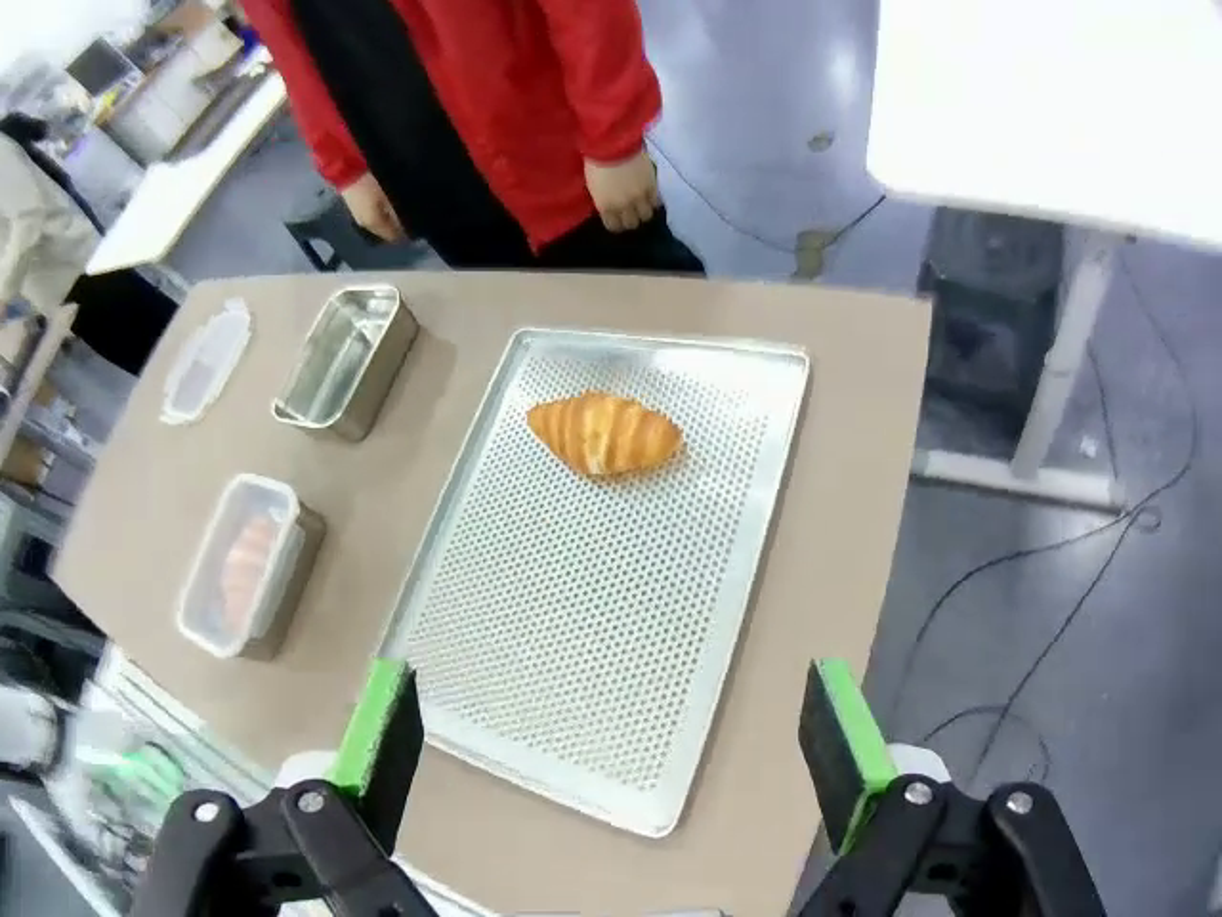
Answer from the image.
Quick check: width of the golden croissant near 604,434 in centimetres? Digits only.
6.8
What distance is the perforated tray near 566,621 from the camera at in centimetres? Digits only.
55.7
The golden croissant near 604,434 is how far from the perforated tray near 566,621 in centimetres? Digits only.
15.7
